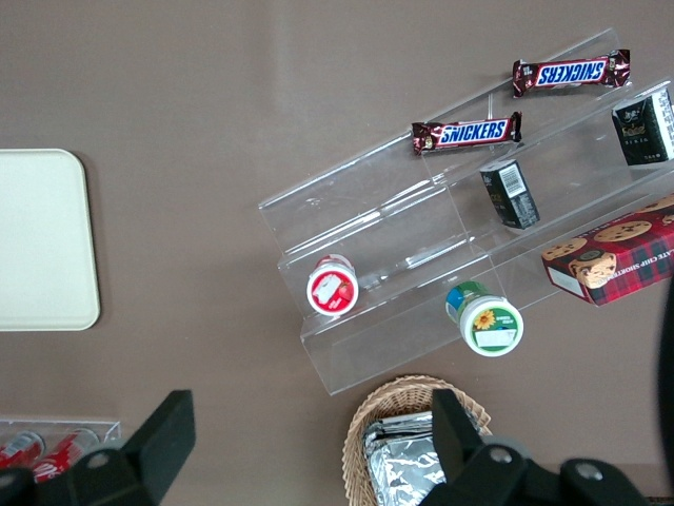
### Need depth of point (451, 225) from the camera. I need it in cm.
58.1 cm

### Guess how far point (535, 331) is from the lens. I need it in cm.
60.0 cm

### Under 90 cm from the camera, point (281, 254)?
Yes

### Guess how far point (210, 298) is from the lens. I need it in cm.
60.0 cm

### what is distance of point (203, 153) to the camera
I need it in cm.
56.6 cm

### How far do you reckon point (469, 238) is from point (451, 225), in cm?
3.1 cm

